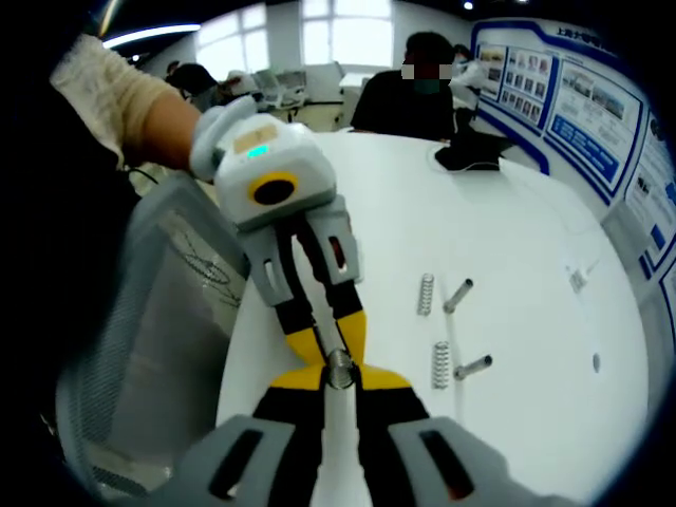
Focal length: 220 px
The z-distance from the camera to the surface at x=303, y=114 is 334.1 centimeters.
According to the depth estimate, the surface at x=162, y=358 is 16.4 centimeters from the camera.
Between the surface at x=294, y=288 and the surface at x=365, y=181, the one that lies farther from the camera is the surface at x=365, y=181.
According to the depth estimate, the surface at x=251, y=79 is 210.2 centimeters from the camera.
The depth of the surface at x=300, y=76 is 311.7 centimeters.
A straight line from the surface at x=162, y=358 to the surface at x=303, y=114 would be 422.7 centimeters long.
